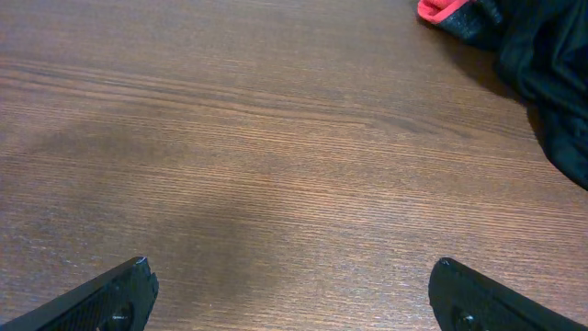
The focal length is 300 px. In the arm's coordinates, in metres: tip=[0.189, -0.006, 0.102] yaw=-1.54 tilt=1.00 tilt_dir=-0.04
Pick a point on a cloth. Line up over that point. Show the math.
Cloth: pixel (534, 30)
Spot straight below the gripper: (273, 313)
Offset right in the picture ≈ 0.232 m
Offset up in the picture ≈ 0.234 m
Picture right, in the arm's axes = (cos(yaw), sin(yaw)) = (cos(-1.54), sin(-1.54)) = (0.031, -1.000)
Picture up, in the arm's axes = (-sin(yaw), cos(yaw)) = (1.000, 0.031)
Move = offset right × picture right + offset up × picture up = 0.232 × (0.031, -1.000) + 0.234 × (1.000, 0.031) = (0.241, -0.225) m
Target = tip + move = (0.189, -0.006) + (0.241, -0.225) = (0.430, -0.231) m
Length of the move = √(0.241² + (-0.225)²) = 0.330 m
Lined up before moving (within 0.02 m)? 0.330 ≥ 0.02, so no
